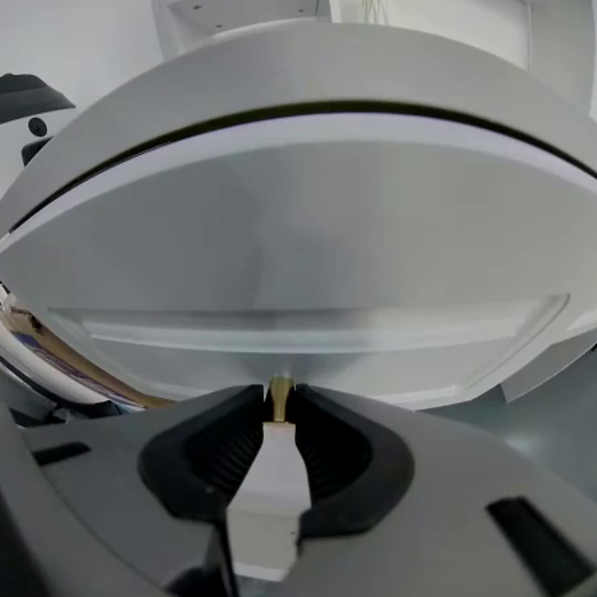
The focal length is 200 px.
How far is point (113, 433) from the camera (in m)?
0.04
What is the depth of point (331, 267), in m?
0.05
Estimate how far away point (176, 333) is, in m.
0.09
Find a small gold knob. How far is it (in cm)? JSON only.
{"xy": [280, 400], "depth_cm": 8.6}
